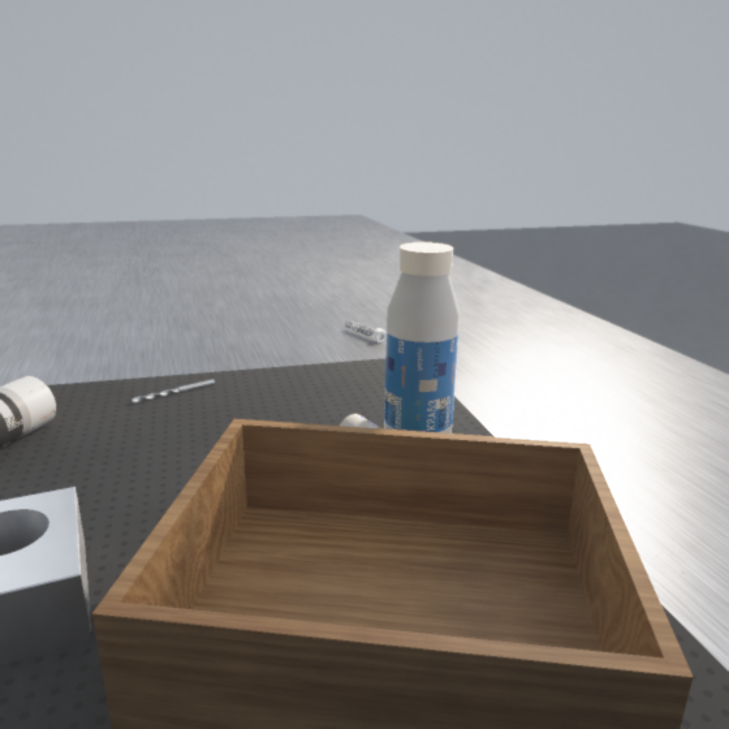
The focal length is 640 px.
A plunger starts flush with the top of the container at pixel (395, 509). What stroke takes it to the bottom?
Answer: 0.046 m
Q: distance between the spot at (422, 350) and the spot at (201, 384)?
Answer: 0.194 m
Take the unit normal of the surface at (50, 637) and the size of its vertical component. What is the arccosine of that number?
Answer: 90 deg
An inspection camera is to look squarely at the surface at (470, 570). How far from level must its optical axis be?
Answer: 90 deg
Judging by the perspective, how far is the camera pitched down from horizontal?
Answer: 21 deg
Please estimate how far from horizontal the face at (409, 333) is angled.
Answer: 90 deg
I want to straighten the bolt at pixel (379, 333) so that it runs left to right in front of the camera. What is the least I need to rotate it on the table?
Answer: 50 deg
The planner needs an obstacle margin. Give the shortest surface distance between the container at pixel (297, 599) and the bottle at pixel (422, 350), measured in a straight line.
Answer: 0.070 m
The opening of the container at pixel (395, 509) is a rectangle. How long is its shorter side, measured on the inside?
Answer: 0.123 m
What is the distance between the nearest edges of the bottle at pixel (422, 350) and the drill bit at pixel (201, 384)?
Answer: 0.148 m
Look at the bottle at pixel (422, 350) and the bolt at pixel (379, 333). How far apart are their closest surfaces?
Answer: 0.168 m
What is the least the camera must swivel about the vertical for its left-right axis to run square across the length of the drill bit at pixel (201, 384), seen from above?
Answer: 53 deg
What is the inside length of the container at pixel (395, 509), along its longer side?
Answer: 0.157 m
